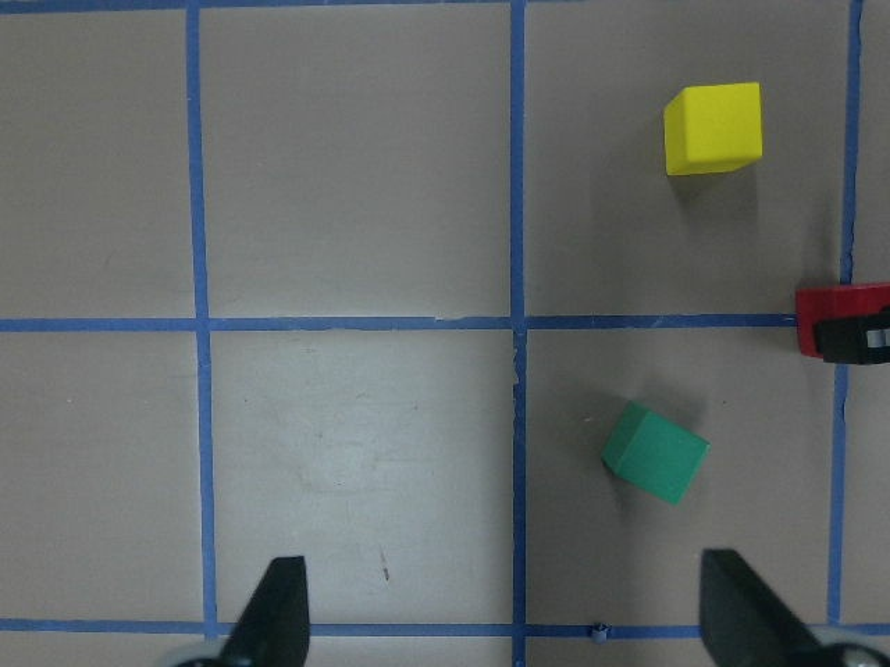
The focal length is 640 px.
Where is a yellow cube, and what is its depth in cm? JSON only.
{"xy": [712, 121], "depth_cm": 42.2}
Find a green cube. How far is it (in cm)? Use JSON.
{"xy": [650, 452], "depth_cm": 43.5}
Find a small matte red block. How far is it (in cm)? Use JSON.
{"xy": [836, 302], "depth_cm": 43.5}
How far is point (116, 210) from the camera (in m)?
0.484
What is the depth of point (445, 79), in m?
0.473
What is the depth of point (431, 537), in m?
0.496
